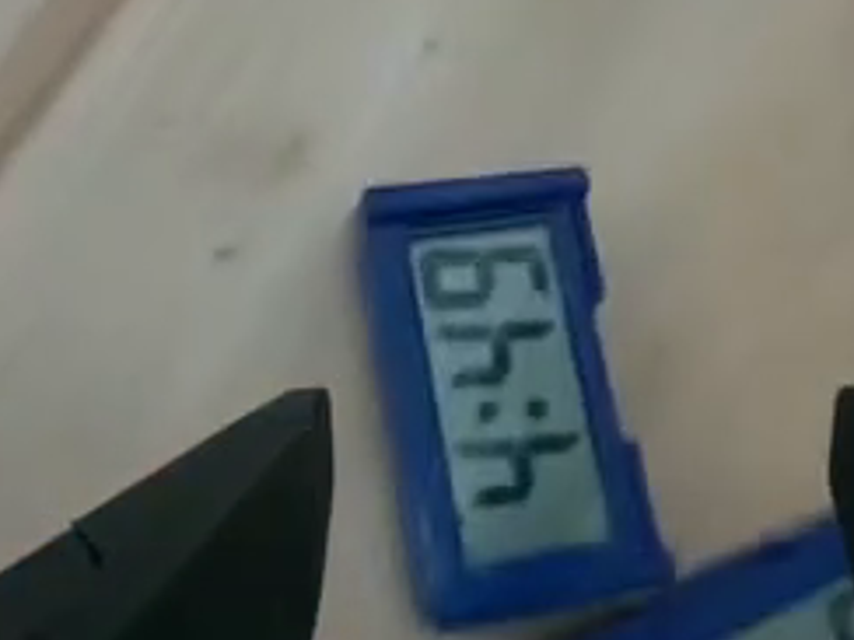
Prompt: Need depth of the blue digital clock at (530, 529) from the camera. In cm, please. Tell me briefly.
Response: 15.7 cm.

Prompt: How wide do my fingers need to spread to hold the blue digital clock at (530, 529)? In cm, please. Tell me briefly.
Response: 3.2 cm

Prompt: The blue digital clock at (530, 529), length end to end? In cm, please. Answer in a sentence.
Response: My estimate is 6.2 cm.

